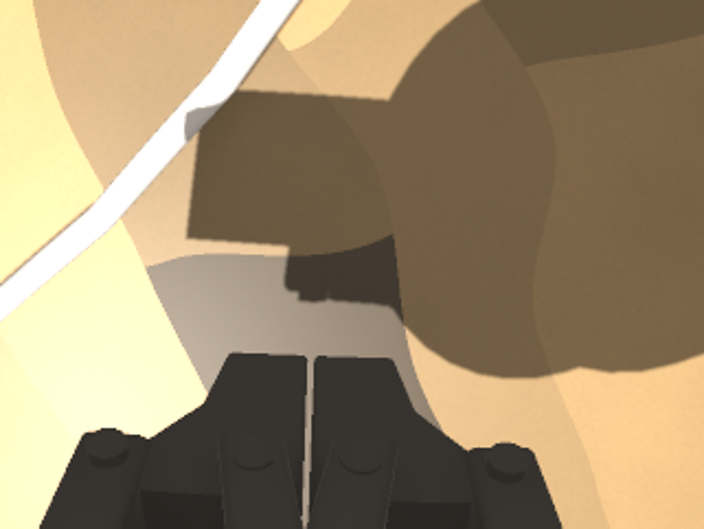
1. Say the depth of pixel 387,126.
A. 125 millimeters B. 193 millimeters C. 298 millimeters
A
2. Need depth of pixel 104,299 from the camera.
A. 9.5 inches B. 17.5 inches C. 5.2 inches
C
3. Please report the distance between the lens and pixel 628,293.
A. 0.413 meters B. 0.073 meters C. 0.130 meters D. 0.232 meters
C
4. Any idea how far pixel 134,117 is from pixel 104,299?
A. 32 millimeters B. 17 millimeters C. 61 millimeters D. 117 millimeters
A
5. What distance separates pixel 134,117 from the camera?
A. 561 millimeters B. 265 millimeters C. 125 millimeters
C
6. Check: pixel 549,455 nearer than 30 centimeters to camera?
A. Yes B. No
A
